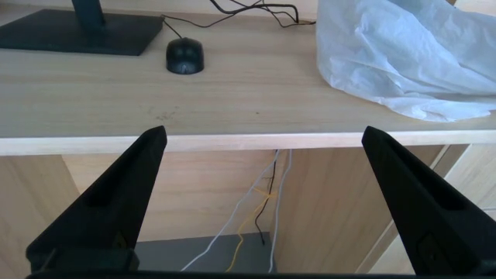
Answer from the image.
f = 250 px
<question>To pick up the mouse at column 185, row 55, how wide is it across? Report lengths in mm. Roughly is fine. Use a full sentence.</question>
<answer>To grasp the mouse at column 185, row 55, the gripper must open about 48 millimeters.</answer>
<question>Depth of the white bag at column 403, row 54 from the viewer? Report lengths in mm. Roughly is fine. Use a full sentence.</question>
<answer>From the viewpoint of this photo, the white bag at column 403, row 54 is 263 millimeters away.</answer>
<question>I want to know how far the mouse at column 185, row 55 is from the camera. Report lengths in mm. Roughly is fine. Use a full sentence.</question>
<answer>The distance between the lens and the mouse at column 185, row 55 is 326 millimeters.</answer>
